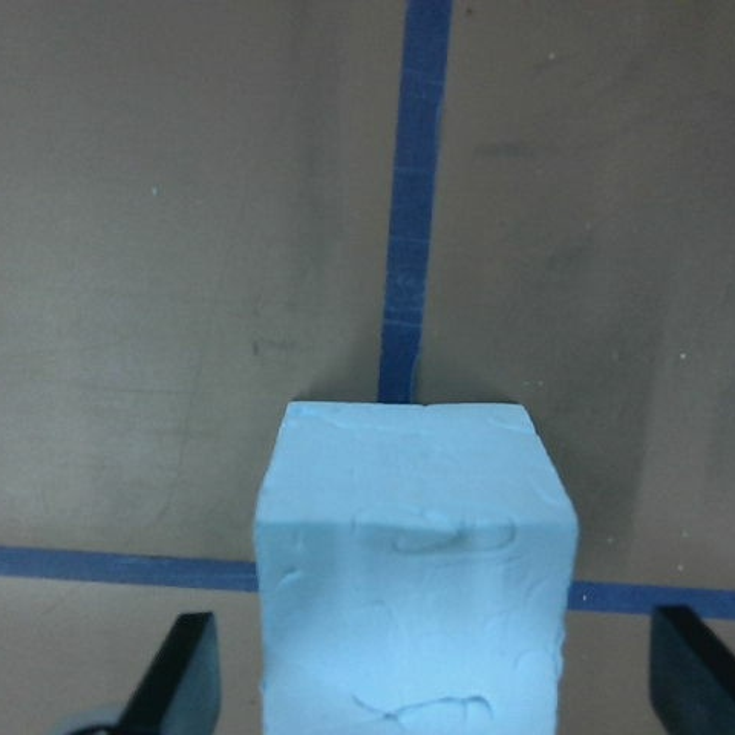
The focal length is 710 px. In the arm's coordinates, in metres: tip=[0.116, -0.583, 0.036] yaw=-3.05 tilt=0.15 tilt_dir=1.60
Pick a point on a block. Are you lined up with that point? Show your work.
Block: pixel (411, 567)
Spot straight below the gripper: (429, 623)
Gap right in the picture ≈ -0.005 m
Gap up in the picture ≈ 0.028 m
Picture right, in the arm's axes = (cos(yaw), sin(yaw)) = (cos(-3.05), sin(-3.05)) = (-0.996, -0.091)
Picture up, in the arm's axes = (-sin(yaw), cos(yaw)) = (0.091, -0.996)
Move = gap right × picture right + gap up × picture up = -0.005 × (-0.996, -0.091) + 0.028 × (0.091, -0.996) = (0.008, -0.027) m
Goal = tip + move = (0.116, -0.583) + (0.008, -0.027) = (0.124, -0.610) m
Distance to move = √(0.008² + (-0.027)²) = 0.028 m
Lined up (within 0.02 m)? 0.028 ≥ 0.02, so no
